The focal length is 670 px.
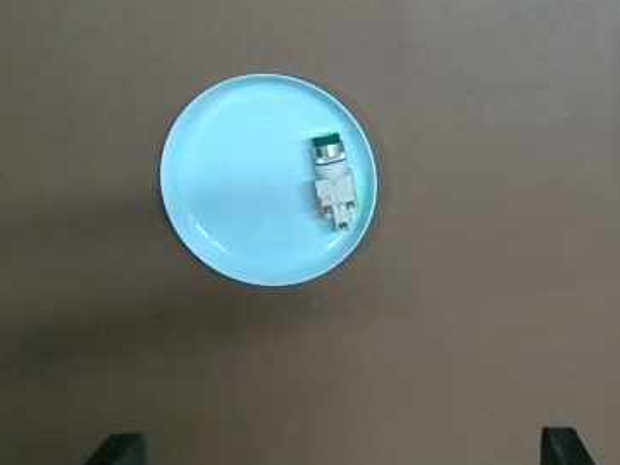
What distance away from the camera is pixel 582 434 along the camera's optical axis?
0.622 metres

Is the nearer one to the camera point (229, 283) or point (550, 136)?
point (550, 136)

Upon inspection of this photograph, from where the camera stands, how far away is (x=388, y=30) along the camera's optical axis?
0.541m

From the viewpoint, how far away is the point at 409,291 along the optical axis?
604 mm

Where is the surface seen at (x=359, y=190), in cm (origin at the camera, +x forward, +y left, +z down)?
(57.2, -4.3, -3.7)

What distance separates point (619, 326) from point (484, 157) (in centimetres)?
20.3

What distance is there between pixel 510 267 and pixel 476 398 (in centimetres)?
13.3

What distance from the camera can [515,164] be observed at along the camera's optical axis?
22.00 inches

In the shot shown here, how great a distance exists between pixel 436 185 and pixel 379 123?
0.073 m

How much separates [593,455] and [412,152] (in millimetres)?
345

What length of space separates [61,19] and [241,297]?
11.14 inches

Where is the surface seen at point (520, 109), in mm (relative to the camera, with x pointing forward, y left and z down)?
(545, -179, -105)

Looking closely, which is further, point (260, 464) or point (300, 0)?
point (260, 464)

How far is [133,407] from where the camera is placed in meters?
0.670

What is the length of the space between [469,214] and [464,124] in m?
0.079

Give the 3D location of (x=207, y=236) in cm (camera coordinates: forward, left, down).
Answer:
(60.7, 8.9, 0.3)

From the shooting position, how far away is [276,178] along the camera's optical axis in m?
0.586

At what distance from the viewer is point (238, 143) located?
1.908 ft

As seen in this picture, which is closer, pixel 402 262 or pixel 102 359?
pixel 402 262

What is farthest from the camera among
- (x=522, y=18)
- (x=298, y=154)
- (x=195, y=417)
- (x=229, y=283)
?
(x=195, y=417)

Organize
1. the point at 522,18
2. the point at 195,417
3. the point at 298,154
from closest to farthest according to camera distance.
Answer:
the point at 522,18
the point at 298,154
the point at 195,417

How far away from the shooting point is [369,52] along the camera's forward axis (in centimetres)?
54.8

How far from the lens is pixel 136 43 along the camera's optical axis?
1.876 feet
